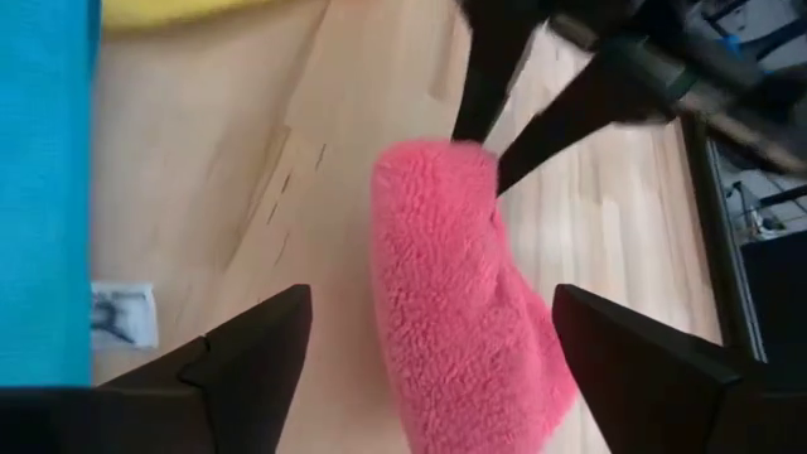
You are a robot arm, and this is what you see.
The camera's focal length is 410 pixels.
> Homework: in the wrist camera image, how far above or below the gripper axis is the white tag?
1.2 cm down
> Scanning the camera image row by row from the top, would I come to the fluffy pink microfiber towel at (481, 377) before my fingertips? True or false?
false
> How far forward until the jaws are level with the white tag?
1.4 cm
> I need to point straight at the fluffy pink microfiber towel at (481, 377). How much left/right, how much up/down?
1.3 cm to the right / 2.9 cm down
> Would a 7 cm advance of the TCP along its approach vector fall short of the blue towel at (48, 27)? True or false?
false
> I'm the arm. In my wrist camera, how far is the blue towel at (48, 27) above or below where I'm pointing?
7.0 cm up
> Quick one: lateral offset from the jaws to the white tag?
9.7 cm to the left
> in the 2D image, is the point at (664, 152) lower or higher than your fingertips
higher
